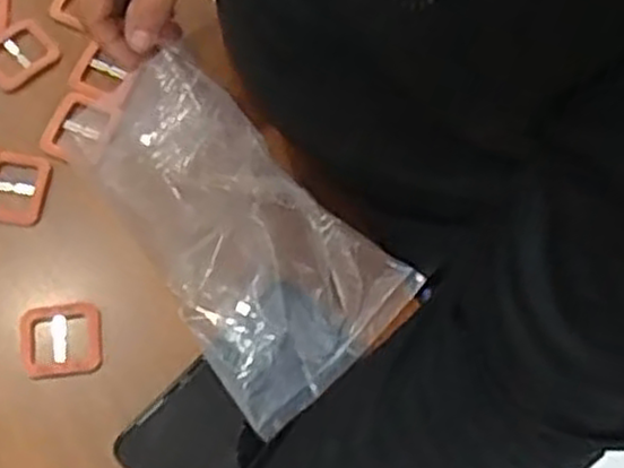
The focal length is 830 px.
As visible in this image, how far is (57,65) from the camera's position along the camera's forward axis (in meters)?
0.610

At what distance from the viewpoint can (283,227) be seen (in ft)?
1.776

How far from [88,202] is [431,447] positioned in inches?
12.54

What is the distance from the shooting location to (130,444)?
51.3 centimetres

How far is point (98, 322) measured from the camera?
21.50 inches

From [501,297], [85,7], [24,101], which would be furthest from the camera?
[24,101]

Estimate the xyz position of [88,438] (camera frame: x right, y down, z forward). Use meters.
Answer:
(-0.142, 0.130, 0.523)

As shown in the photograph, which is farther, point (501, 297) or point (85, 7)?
point (85, 7)

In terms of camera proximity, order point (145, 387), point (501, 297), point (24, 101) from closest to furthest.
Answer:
1. point (501, 297)
2. point (145, 387)
3. point (24, 101)

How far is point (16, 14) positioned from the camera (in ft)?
2.046

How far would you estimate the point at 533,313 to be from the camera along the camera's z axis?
29.3cm

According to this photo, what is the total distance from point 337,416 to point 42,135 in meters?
0.328

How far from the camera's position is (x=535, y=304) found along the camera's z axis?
0.953ft

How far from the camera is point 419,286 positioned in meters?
0.555

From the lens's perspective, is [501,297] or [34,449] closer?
[501,297]

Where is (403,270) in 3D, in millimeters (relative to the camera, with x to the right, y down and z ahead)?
(61, 25, 560)

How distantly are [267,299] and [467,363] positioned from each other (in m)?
0.207

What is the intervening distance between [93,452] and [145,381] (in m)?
0.054

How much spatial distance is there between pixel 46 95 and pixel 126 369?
0.212m

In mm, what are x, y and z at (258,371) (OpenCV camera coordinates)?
(-33, 85, 512)

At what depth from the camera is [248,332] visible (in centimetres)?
51.7

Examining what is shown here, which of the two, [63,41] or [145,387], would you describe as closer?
[145,387]

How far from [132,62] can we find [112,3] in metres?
0.037
